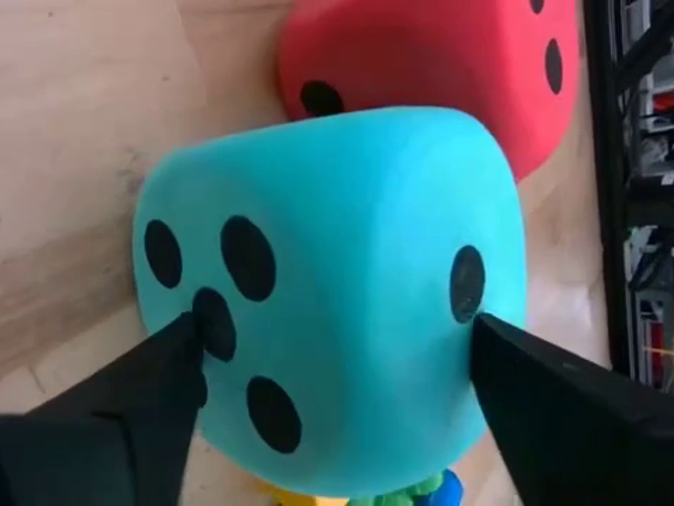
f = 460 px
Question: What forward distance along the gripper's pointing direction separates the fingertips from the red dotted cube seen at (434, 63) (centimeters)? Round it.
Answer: 5 centimeters along the approach axis.

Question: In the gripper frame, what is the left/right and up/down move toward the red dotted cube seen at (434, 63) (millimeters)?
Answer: You'd move 31 millimeters right and 61 millimeters up.

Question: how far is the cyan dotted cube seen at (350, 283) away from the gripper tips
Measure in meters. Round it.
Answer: About 0.03 meters.

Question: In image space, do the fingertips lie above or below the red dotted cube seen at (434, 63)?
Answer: The fingertips appear below the red dotted cube seen at (434, 63) in the photo.

